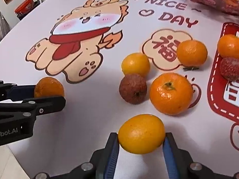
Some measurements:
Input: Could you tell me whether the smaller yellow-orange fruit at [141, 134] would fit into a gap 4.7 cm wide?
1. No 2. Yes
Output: 2. Yes
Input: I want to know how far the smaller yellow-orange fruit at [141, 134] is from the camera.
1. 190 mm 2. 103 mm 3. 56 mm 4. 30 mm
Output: 2. 103 mm
